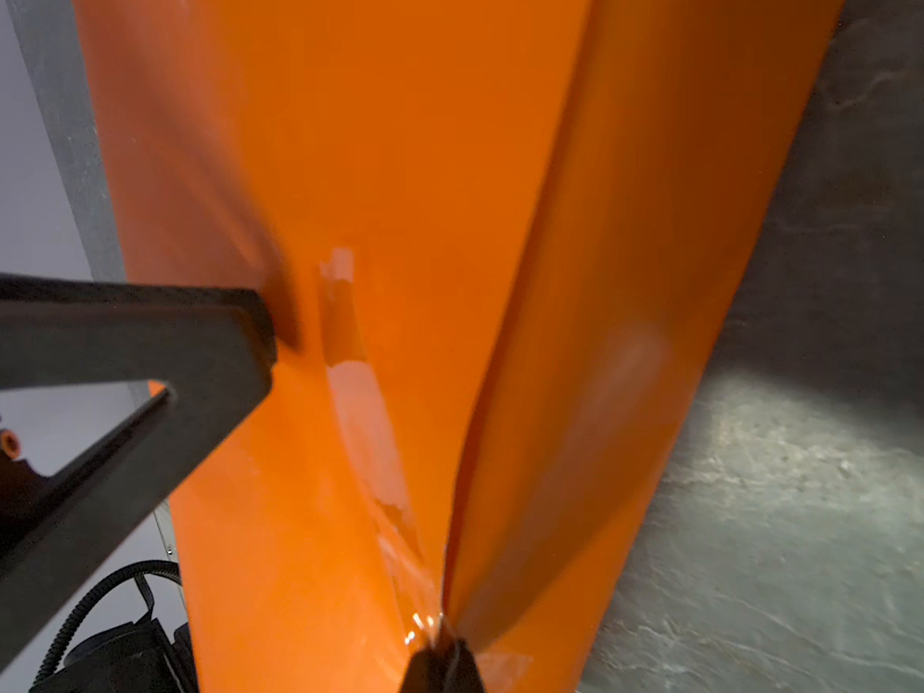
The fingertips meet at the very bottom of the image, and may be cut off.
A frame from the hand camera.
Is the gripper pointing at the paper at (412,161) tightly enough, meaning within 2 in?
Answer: no
